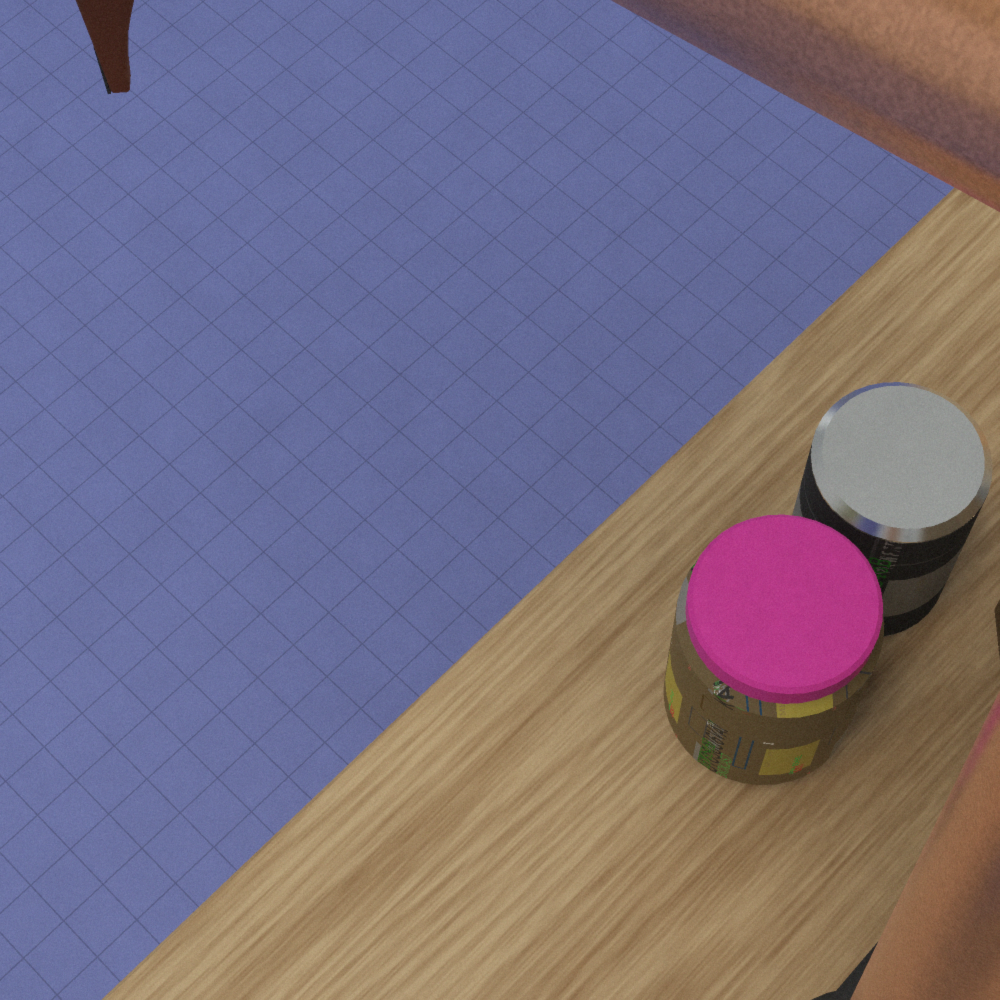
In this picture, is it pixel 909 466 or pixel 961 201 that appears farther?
pixel 961 201

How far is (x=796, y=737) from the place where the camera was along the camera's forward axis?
0.785 m

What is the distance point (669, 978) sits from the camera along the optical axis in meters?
0.809

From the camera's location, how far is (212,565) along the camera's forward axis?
1.696 metres

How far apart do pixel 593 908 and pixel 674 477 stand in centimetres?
20.9

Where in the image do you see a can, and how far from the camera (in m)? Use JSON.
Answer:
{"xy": [899, 488], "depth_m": 0.785}

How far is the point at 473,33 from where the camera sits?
1.951 metres

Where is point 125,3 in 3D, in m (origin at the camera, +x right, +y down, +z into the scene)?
(-0.118, -0.157, 0.613)

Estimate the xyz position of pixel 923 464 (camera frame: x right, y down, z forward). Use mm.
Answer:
(173, -14, 789)

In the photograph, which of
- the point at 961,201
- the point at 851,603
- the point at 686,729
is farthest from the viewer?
the point at 961,201

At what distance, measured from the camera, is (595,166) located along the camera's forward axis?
73.89 inches

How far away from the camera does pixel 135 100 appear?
1921 millimetres

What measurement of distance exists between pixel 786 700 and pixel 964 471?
123 mm

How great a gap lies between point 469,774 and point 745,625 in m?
0.159

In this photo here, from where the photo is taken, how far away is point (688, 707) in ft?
2.646

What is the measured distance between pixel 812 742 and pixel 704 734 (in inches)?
1.78

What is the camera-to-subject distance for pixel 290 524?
1712mm

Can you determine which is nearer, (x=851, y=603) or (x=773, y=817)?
(x=851, y=603)
